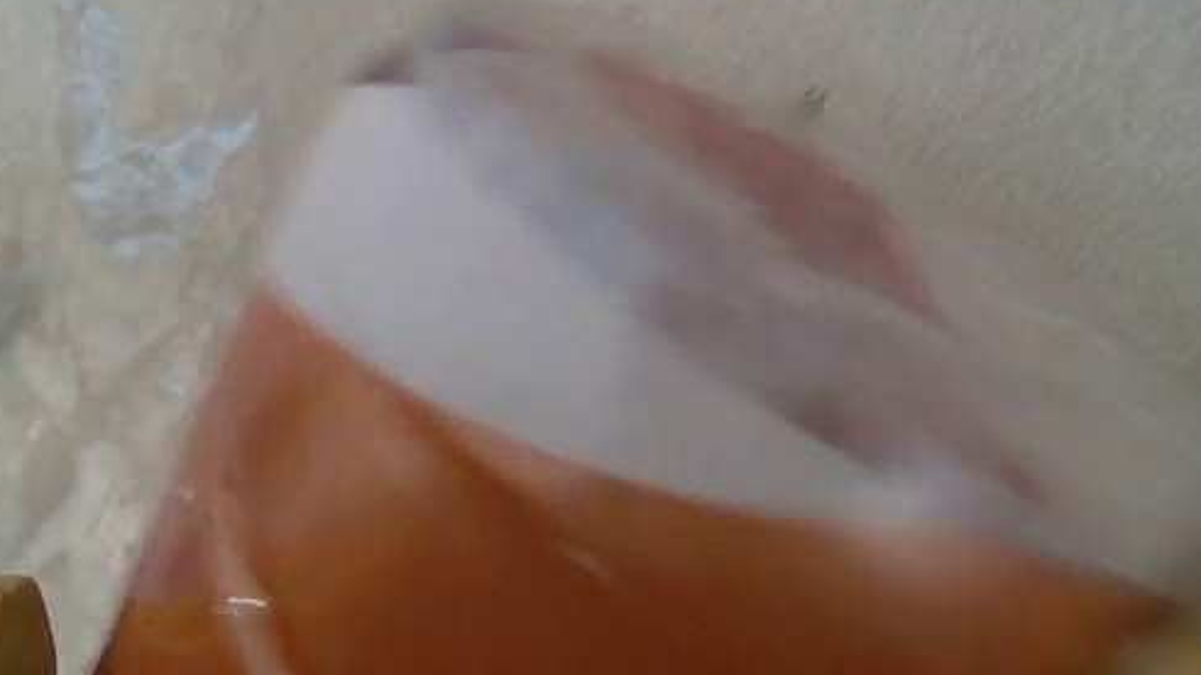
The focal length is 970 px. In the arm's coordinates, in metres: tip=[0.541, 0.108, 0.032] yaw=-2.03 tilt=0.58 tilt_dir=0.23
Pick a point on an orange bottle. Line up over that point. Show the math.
Orange bottle: pixel (637, 480)
Going straight down, the gripper lands at: (493, 625)
Offset right in the picture ~ 0.016 m
Offset up in the picture ~ 0.018 m
Picture right, in the arm's axes = (cos(yaw), sin(yaw)) = (cos(-2.03), sin(-2.03)) = (-0.443, -0.896)
Picture up, in the arm's axes = (-sin(yaw), cos(yaw)) = (0.896, -0.443)
Move = offset right * picture right + offset up * picture up = 0.016 * (-0.443, -0.896) + 0.018 * (0.896, -0.443) = (0.009, -0.022) m
New position = tip + move = (0.541, 0.108) + (0.009, -0.022) = (0.550, 0.086) m
Distance to move = sqrt(0.009**2 + (-0.022)**2) = 0.024 m
Lined up before moving (within 0.02 m)? 0.024 >= 0.02, so no
